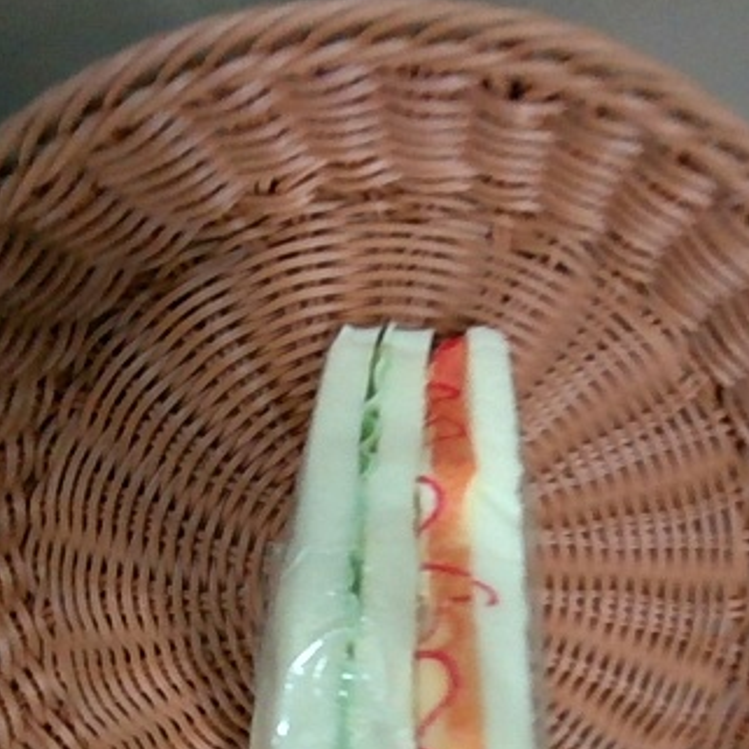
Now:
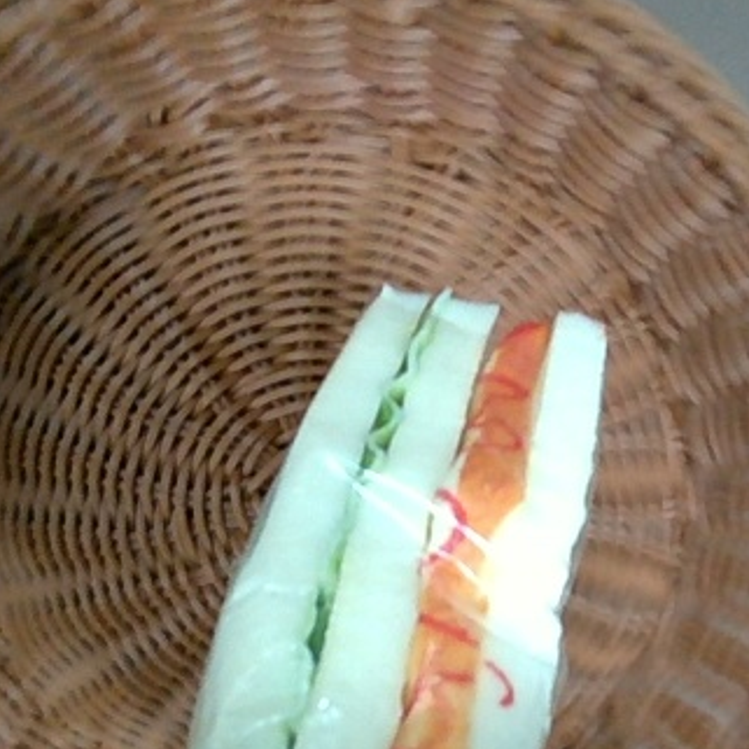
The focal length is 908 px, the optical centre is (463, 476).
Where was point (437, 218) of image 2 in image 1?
[532, 306]
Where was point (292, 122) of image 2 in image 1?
[397, 200]
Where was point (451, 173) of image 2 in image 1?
[550, 264]
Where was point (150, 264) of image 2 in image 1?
[245, 330]
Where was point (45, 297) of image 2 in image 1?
[137, 352]
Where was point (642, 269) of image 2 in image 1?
[727, 374]
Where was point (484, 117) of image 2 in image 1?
[589, 216]
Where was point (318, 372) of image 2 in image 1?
hidden
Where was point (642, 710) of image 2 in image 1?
out of view
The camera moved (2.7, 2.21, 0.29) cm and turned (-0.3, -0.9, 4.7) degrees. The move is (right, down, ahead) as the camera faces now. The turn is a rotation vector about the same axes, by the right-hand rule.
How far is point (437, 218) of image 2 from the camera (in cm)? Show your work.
Same point in image 1: (532, 306)
Lens distortion: small
Without the rotation = (532, 306) rotated by (0.3, 0.9, -4.7) degrees = (532, 295)
Shift in x = 532 − 437 = 95 px
Pixels from centre = 532 − 463 = 69 px
Depth = (focal length × move right − pixels from centre × move ahead) / shift = (908 × 2.7 − 69 × 0.29) / 95 = (2451.6 − 20.01) / 95 = 2431.59 / 95 = 25.6 cm
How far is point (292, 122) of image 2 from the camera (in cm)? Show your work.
Same point in image 1: (397, 200)
Lens distortion: small
Without the rotation = (397, 200) rotated by (0.3, 0.9, -4.7) degrees = (389, 201)
Shift in x = 389 − 292 = 97 px
Pixels from centre = 389 − 463 = -74 px
Depth = (focal length × move right − pixels from centre × move ahead) / shift = (908 × 2.7 − (-74) × 0.29) / 97 = (2451.6 − (-21.46)) / 97 = 2473.06 / 97 = 25.5 cm
